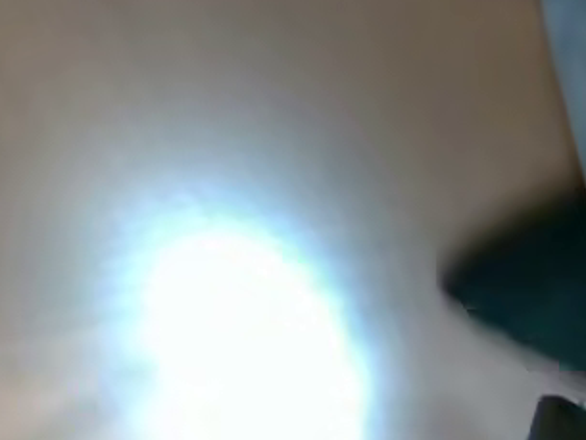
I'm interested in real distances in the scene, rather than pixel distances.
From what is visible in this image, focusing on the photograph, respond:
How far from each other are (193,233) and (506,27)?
0.117m

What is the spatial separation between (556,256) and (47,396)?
190 millimetres

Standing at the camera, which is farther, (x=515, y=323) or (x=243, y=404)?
(x=243, y=404)

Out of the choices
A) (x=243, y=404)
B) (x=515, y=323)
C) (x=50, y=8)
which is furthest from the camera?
(x=243, y=404)

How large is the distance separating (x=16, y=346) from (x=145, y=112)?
0.345ft

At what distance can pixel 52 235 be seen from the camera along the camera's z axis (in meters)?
0.213

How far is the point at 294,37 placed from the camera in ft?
0.635

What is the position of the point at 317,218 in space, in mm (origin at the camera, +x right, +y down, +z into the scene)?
(8, -1, 212)

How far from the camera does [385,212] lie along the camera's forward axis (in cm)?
21.2

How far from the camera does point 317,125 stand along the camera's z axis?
0.202m

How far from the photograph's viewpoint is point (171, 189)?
20.8 cm

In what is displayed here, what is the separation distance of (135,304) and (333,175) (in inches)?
3.33

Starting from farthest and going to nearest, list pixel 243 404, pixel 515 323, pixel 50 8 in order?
pixel 243 404
pixel 515 323
pixel 50 8

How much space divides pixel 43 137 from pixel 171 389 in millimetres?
105

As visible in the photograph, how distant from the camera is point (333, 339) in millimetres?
227

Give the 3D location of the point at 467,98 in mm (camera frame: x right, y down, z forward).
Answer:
(53, -37, 200)

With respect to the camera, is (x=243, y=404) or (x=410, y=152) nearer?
(x=410, y=152)

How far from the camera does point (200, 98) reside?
0.199 m

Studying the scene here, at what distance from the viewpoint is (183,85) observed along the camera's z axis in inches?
7.76

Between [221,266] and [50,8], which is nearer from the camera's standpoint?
[50,8]

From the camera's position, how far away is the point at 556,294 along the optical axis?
20.6cm

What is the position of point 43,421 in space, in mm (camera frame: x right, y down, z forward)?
(-100, 81, 238)

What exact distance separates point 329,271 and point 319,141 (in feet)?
0.150
